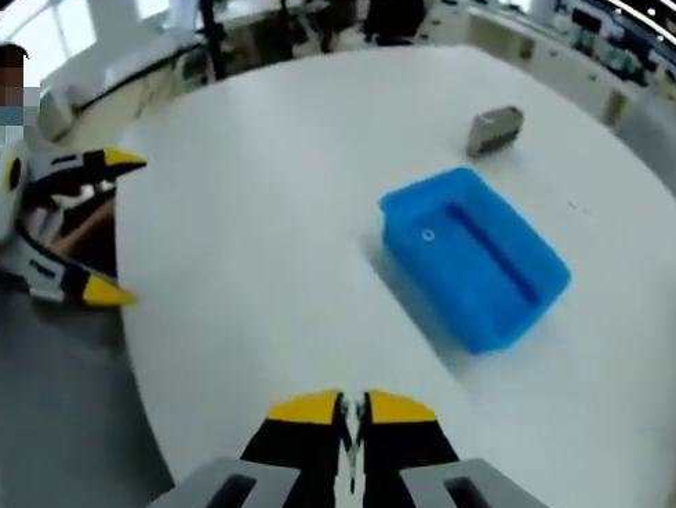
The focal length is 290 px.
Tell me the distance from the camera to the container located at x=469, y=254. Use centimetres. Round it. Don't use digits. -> twenty-nine centimetres
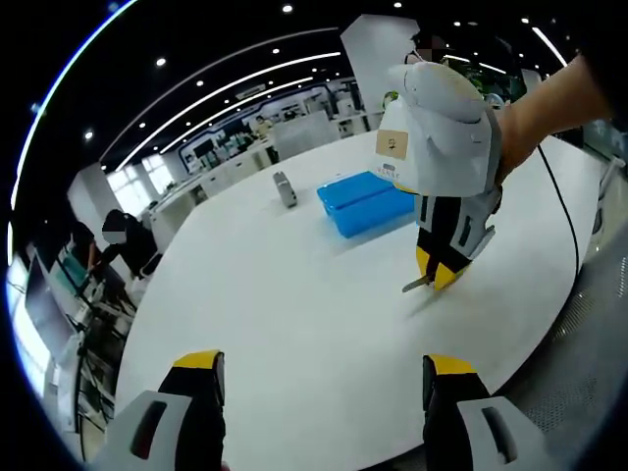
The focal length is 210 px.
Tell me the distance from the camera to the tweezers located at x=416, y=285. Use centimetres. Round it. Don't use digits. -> twenty centimetres
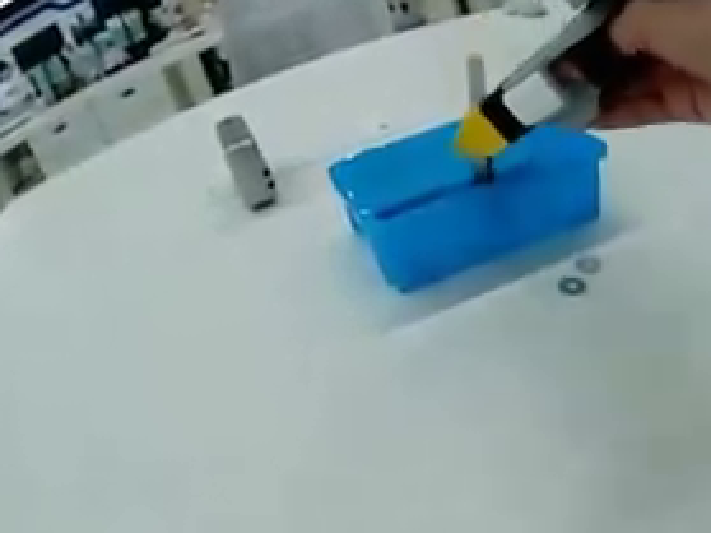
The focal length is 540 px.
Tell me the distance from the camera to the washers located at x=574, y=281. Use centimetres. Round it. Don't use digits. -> thirty centimetres
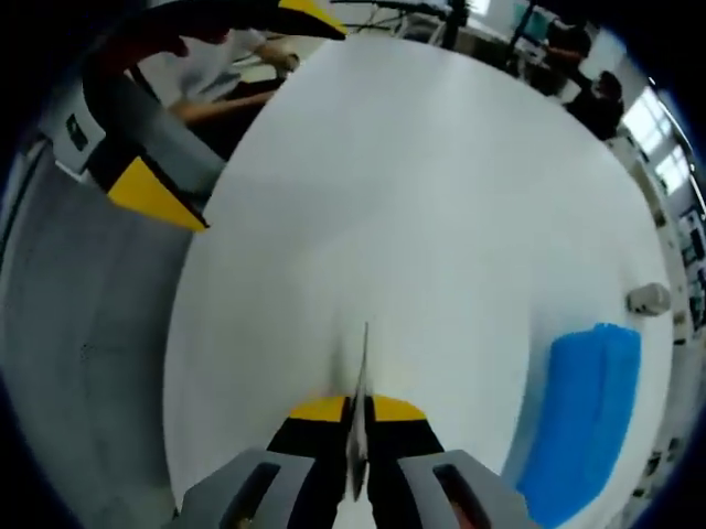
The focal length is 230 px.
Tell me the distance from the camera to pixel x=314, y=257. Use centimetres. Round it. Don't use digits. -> fourteen centimetres
